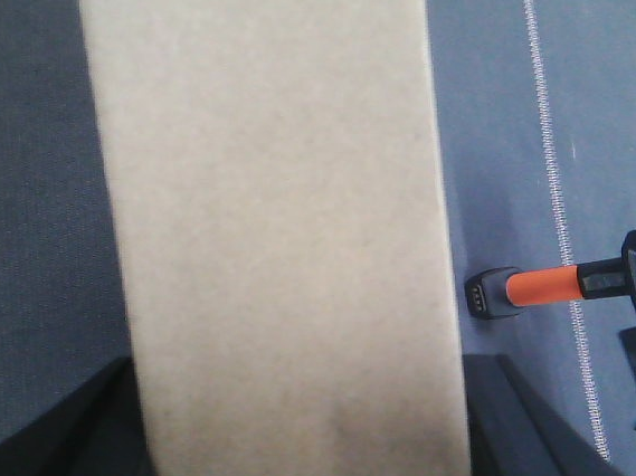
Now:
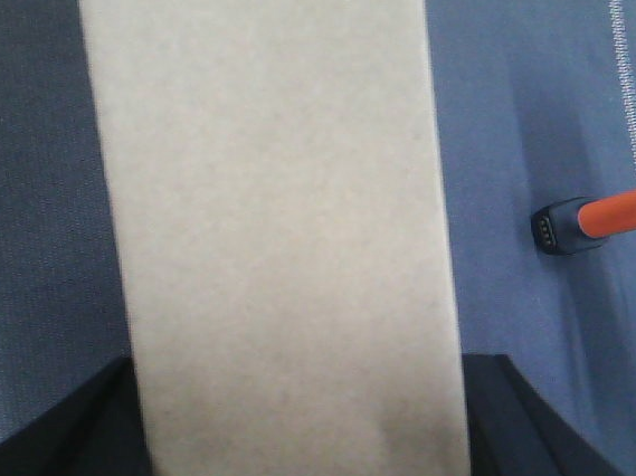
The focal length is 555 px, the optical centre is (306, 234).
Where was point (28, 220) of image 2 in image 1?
[11, 266]
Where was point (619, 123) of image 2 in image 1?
[545, 203]
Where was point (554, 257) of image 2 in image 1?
[485, 322]
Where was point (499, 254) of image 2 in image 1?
hidden
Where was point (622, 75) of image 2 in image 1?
[548, 161]
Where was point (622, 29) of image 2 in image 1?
[548, 121]
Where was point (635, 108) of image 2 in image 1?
[559, 191]
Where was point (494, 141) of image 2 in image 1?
hidden
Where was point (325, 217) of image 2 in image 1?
moved
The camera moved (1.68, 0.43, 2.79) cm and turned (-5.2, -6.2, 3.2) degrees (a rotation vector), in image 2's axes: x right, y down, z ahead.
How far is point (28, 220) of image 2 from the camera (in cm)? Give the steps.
Same point in image 1: (11, 266)
Lens distortion: small
Without the rotation = (11, 266) rotated by (5.2, 6.2, -3.2) degrees = (85, 229)
Shift in x = 85 - 28 = 57 px
Pixels from centre = 85 - 306 = -221 px
Depth = (focal length * move right - pixels from centre * move ahead) / shift = (555 * 1.68 - (-221) * 2.79) / 57 = (932.4 - (-616.59)) / 57 = 1548.99 / 57 = 27.2 cm
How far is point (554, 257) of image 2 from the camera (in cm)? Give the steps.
Same point in image 1: (485, 322)
Lens distortion: small
Without the rotation = (485, 322) rotated by (5.2, 6.2, -3.2) degrees = (555, 261)
Shift in y = 261 - 257 = 4 px, too small to triangulate
Depth by eye ≈ 48.3 cm
